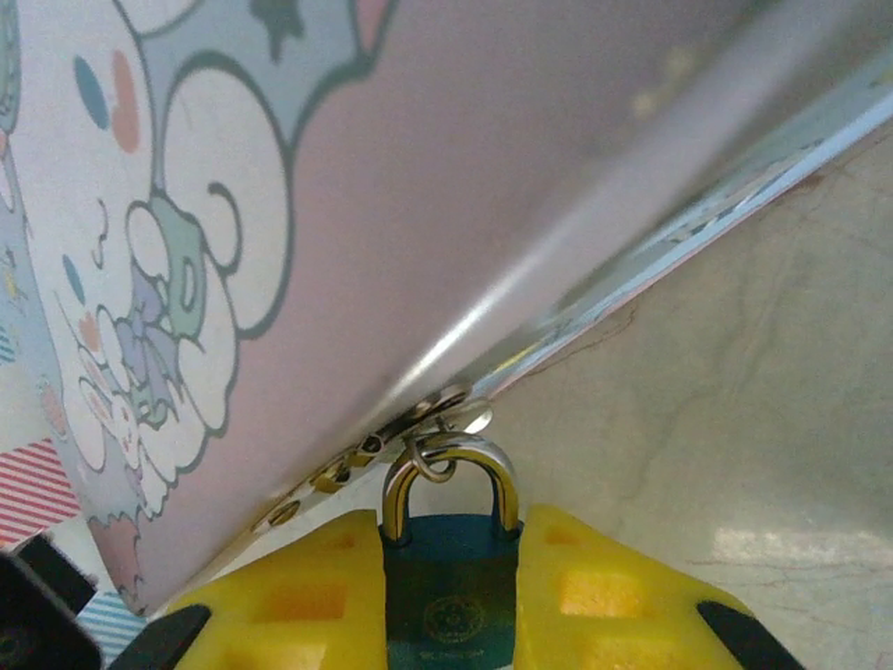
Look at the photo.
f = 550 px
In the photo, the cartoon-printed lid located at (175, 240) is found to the left of the gripper.
